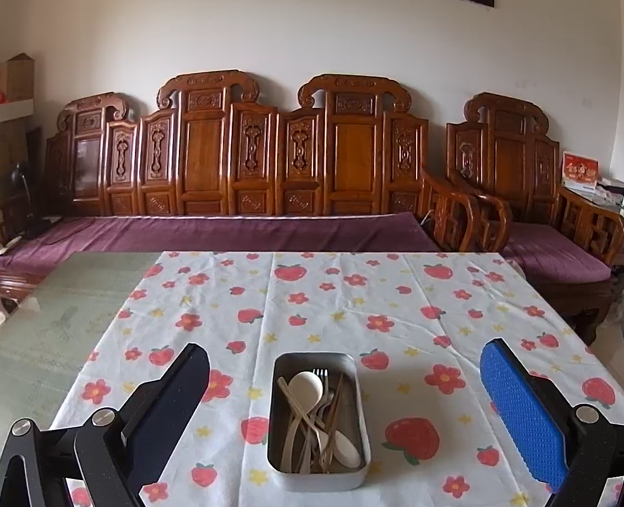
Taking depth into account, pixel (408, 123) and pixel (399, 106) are 0.089 m apart.
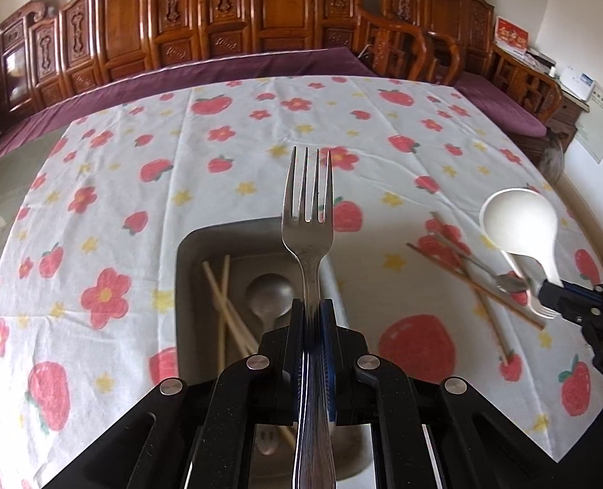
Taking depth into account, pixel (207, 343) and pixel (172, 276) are 0.082 m apart.
